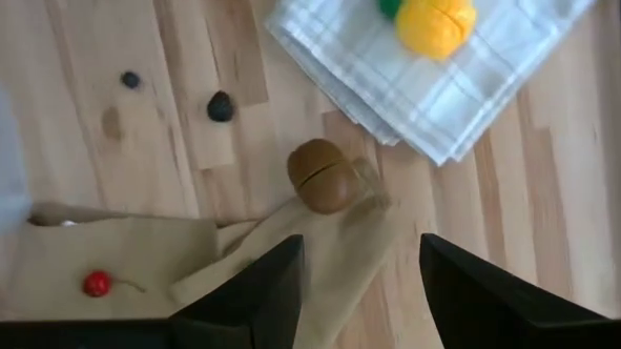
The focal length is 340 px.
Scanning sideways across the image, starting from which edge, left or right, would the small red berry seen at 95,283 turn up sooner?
Left.
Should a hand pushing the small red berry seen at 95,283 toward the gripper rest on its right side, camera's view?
No.
